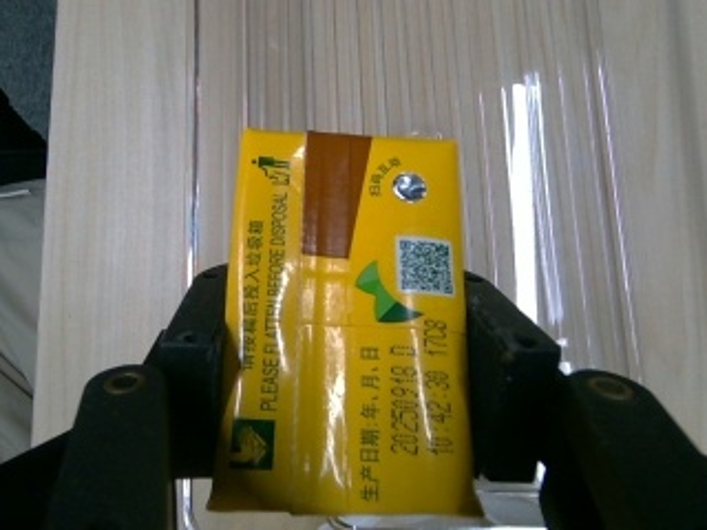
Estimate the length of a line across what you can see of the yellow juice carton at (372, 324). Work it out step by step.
True size ≈ 4.0 cm
Endpoints: (228, 320), (464, 328)
Size in the image = √((464 - 228)² + (328 - 320)²) = 236 px
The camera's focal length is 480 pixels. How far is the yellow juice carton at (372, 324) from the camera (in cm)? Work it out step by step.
Depth = focal length · true size / size in the image = 480 · 4.0 / 236 = 8.1 cm
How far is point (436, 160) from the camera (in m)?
0.087
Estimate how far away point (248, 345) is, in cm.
8.0
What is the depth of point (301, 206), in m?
0.085
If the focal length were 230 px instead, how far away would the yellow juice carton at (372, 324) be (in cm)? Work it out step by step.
Depth = focal length · true size / size in the image = 230 · 4.0 / 236 = 3.9 cm
